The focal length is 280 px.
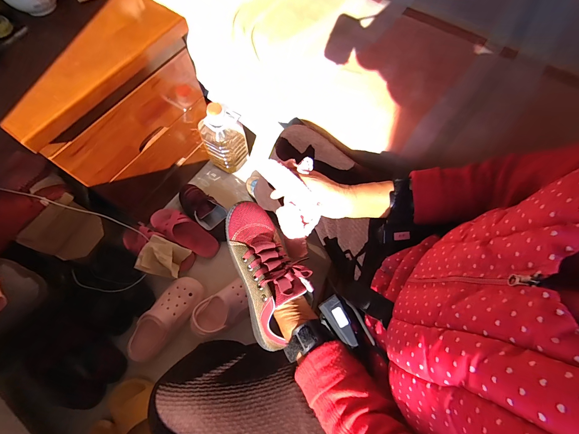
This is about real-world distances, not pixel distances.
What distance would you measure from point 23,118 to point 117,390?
2.307 feet

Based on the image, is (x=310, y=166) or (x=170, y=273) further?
(x=170, y=273)

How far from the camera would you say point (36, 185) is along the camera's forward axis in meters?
0.698

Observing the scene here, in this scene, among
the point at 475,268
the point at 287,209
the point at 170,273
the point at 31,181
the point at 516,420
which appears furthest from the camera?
the point at 170,273

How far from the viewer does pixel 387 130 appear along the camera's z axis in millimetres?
527

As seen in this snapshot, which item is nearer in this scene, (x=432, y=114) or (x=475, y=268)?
(x=475, y=268)

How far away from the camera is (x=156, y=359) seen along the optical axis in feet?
2.701

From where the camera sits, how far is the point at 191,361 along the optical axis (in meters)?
0.446

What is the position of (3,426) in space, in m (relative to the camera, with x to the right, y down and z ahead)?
(-0.627, 0.461, 0.611)

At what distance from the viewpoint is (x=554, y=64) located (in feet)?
1.882

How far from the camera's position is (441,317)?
234 mm

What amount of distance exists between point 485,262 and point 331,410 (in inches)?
9.07

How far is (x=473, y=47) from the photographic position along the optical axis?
0.564 metres

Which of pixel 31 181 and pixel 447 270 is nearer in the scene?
pixel 447 270

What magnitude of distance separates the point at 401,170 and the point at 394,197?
0.474 ft

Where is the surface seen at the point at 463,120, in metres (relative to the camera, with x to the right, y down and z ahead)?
(0.309, -0.171, 0.499)

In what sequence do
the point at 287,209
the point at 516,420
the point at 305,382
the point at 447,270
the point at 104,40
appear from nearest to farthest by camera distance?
the point at 516,420 < the point at 447,270 < the point at 305,382 < the point at 287,209 < the point at 104,40

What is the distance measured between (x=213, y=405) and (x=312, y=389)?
0.503 ft

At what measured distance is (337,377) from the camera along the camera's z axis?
332 mm

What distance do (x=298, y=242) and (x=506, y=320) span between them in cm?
34.3

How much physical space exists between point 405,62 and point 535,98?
246 mm

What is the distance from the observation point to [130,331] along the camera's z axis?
2.805 ft

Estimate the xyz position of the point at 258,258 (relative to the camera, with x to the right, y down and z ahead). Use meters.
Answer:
(-0.046, 0.061, 0.412)
